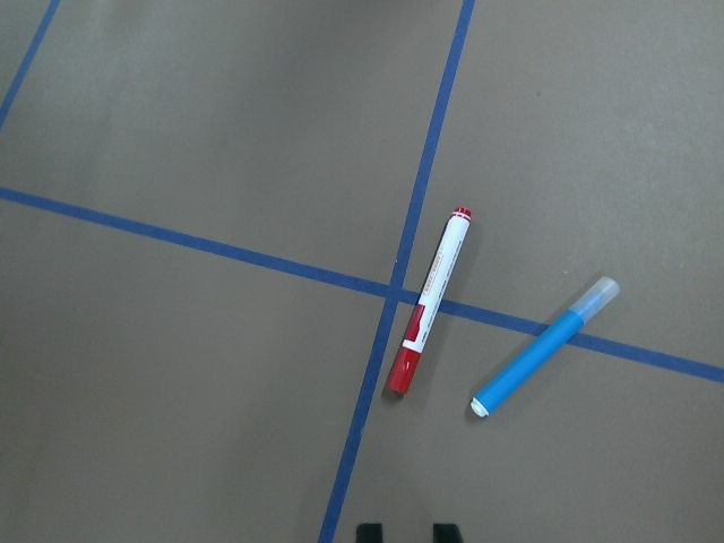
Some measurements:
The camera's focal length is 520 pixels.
What's the distance to the surface at 613,74 from the camera position?
41.7 cm
What's the distance to the surface at 637,251 from the camera position?
38.0 cm
What's the distance to the surface at 343,287 from the camera position?
40.2 cm
What's the distance to the surface at 697,407 from the camera position?
35.0 cm
What's the distance to the surface at 411,320 from the camera position?
38.1 cm
